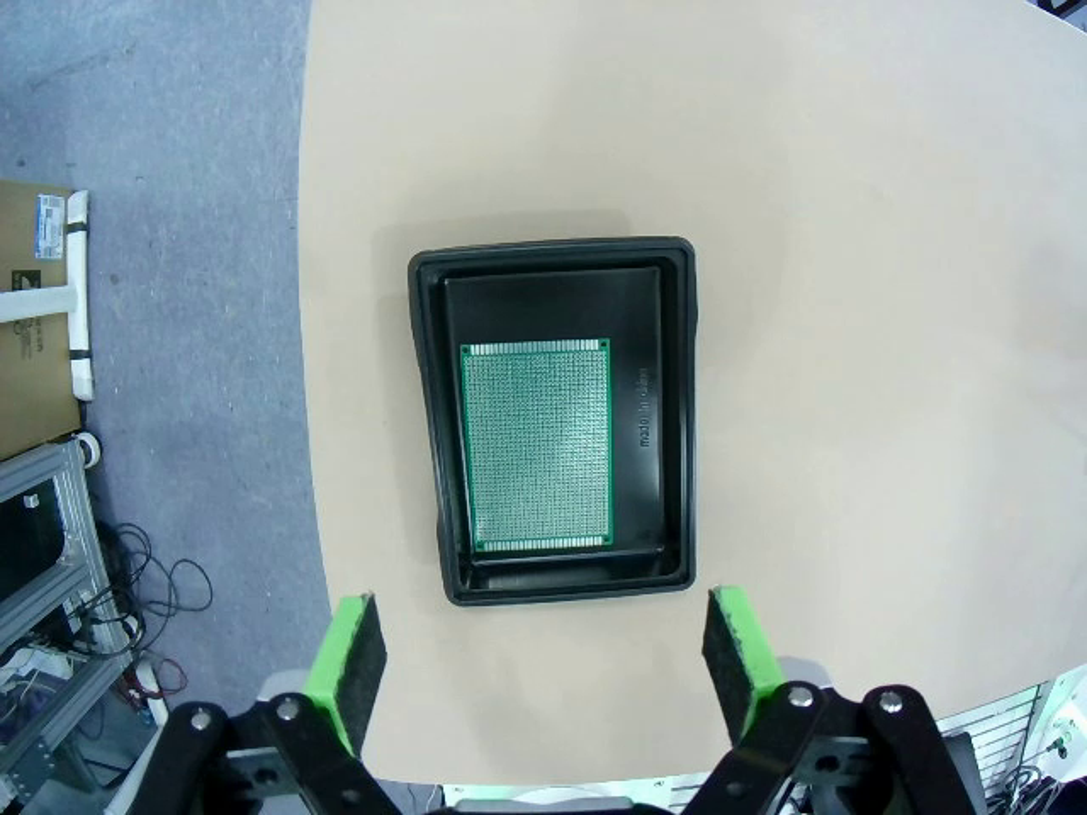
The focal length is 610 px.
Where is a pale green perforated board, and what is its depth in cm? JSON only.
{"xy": [537, 398], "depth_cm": 32.5}
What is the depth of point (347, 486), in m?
0.335
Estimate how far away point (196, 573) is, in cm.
128.5
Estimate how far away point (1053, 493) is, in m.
0.362
